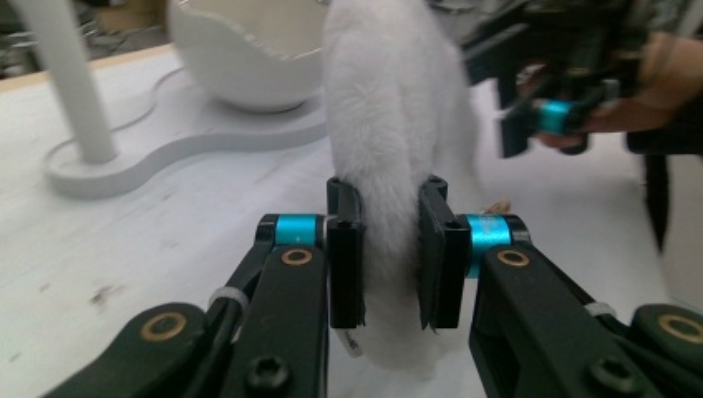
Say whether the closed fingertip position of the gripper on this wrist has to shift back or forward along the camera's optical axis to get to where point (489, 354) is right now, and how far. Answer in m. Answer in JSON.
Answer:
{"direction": "back", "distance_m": 0.038}

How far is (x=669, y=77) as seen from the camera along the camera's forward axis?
0.712ft

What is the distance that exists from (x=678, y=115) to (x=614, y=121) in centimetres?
3.5

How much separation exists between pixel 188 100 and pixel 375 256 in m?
0.269

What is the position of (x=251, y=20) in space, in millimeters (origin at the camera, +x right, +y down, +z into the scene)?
(-92, -163, 327)

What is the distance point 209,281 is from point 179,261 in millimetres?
22

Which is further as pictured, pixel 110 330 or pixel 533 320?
pixel 110 330

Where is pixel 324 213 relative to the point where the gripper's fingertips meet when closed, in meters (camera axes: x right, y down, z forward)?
(-0.027, 0.002, 0.120)

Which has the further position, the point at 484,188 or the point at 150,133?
the point at 484,188

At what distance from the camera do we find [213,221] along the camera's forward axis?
214 millimetres

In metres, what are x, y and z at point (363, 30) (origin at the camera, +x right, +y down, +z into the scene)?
(0.004, -0.055, 0.117)

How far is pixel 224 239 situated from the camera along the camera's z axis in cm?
20.4

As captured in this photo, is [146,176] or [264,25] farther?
[264,25]

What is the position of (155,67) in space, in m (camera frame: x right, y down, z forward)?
(-0.210, -0.141, 0.381)

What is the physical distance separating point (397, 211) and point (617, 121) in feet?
0.744

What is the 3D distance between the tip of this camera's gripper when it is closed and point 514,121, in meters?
0.100

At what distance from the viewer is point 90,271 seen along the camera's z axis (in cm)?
17.6

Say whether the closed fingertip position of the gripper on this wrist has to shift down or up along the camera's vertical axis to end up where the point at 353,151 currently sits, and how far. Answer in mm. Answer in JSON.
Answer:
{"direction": "up", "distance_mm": 22}

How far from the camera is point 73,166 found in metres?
0.216

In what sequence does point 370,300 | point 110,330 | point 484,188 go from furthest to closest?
point 484,188 → point 110,330 → point 370,300

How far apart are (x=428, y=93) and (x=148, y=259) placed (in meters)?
0.161

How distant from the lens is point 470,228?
0.084 meters

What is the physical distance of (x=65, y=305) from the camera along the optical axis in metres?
0.161

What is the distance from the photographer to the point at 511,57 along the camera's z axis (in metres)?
0.213

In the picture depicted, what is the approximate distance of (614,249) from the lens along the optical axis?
0.802 feet

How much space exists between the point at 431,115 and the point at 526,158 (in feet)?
0.791

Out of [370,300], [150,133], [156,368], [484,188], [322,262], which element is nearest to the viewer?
[156,368]
